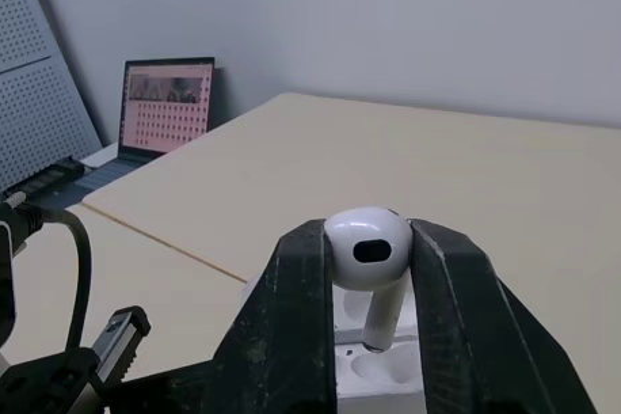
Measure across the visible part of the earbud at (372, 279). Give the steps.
Real size ≈ 1.2 cm
Endpoints: (339, 285), (406, 273)
Size in pixels = sqrt((406 - 339)^2 + (285 - 273)^2) = 68 px
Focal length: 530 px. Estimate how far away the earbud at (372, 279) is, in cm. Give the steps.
Distance from the camera = focal length * real size / size in pixels = 530 * 1.2 / 68 = 9.4 cm
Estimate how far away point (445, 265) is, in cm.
7.7
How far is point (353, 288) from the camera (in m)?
0.096
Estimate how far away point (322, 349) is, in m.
0.063
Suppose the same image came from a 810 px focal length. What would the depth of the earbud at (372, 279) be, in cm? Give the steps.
Distance from the camera = focal length * real size / size in pixels = 810 * 1.2 / 68 = 14.3 cm
